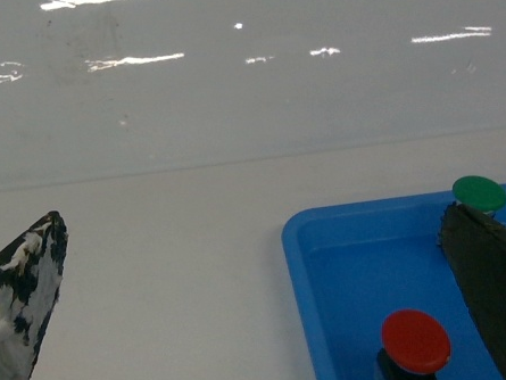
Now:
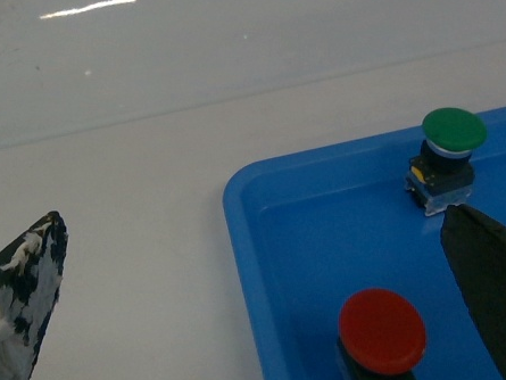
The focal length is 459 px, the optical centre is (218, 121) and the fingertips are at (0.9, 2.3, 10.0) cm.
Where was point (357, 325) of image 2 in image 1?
[396, 334]
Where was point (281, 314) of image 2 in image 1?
[330, 336]
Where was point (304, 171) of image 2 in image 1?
[351, 219]
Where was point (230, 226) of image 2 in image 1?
[288, 260]
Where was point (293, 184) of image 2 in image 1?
[342, 230]
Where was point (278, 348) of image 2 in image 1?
[329, 357]
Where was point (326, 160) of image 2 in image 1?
[371, 213]
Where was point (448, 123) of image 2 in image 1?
[474, 188]
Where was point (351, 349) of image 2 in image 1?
[390, 352]
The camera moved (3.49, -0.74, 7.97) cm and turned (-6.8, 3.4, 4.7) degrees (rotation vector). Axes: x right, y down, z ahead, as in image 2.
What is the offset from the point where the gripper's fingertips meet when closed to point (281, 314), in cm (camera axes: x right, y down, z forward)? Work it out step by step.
Match in image 1: (330, 336)
Lens distortion: small
Corrected for the turn = (330, 336) rotated by (6.8, -3.4, -4.7) degrees = (311, 262)
Parallax in y = 262 - 314 = -52 px
Pixels from centre = 262 - 121 = 141 px
Depth = (focal length · move down - pixels from centre · move ahead) / parallax = (459 · (-0.74) - 141 · 7.97) / (-52) = (-339.66 - 1123.77) / (-52) = -1463.43 / (-52) = 28.1 cm
Right of the camera ≈ 3.9 cm
Down from the camera ≈ 12.0 cm
From the fingertips = (right, down, depth) - fingertips = (3.9, 12.0, 28.1) - (0.9, 2.3, 10.0) = (3.0, 9.7, 18.1) cm
Is that point where the fingertips would close? no
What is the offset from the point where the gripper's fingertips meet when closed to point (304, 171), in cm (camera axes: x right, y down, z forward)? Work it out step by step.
Match in image 1: (351, 219)
Lens distortion: small
Corrected for the turn = (351, 219) rotated by (6.8, -3.4, -4.7) degrees = (325, 152)
Parallax in x = 325 - 304 = 21 px
Pixels from centre = 325 - 218 = 107 px
Depth = (focal length · move right - pixels from centre · move ahead) / parallax = (459 · 3.49 - 107 · 7.97) / 21 = (1601.91 - 852.79) / 21 = 749.12 / 21 = 35.7 cm
Right of the camera = (x - centre x) · depth / focal length = (304 - 218) · 35.7 / 459 = 6.7 cm
Down from the camera = (y - centre y) · depth / focal length = (171 - 121) · 35.7 / 459 = 3.9 cm
From the fingertips = (right, down, depth) - fingertips = (6.7, 3.9, 35.7) - (0.9, 2.3, 10.0) = (5.8, 1.6, 25.7) cm
Is that point where the fingertips would close? no
